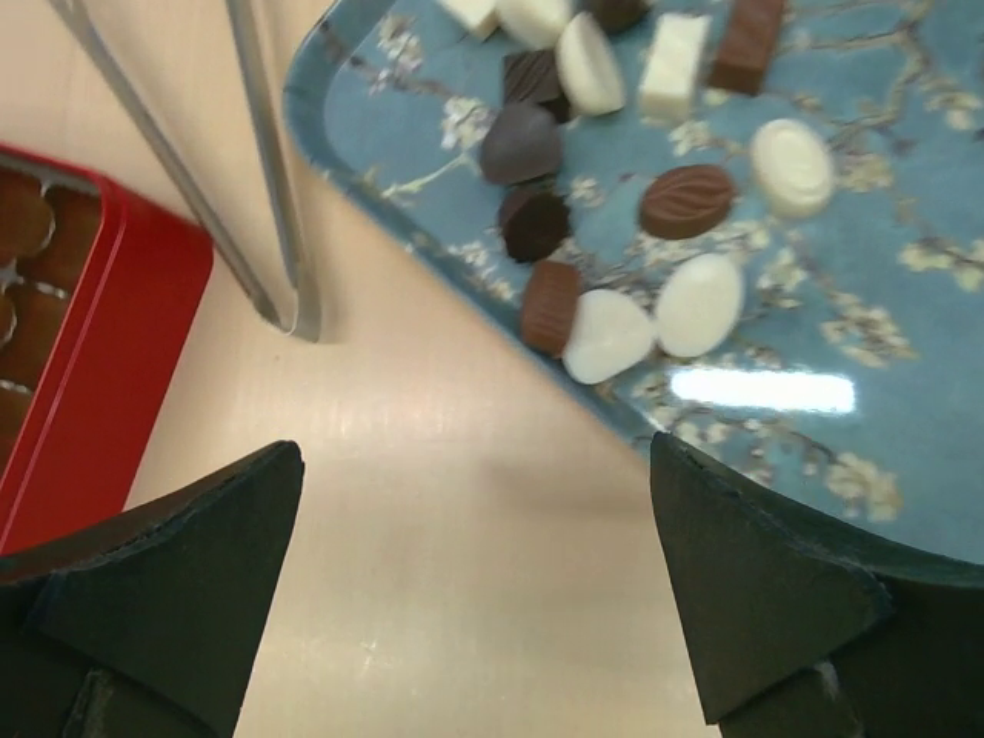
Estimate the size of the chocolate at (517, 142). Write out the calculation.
Physical size ≈ 3.1 cm
Edges: (479, 153), (558, 131)
Size in the image = sqrt((558 - 479)^2 + (153 - 131)^2) = 82 px
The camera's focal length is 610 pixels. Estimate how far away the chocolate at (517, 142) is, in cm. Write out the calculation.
Depth = focal length * physical size / size in the image = 610 * 3.1 / 82 = 23.1 cm
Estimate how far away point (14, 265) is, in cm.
27.6
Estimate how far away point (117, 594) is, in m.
0.077
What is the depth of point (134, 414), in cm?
26.9
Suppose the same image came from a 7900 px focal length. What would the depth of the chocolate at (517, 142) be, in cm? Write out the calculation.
Depth = focal length * physical size / size in the image = 7900 * 3.1 / 82 = 298.7 cm
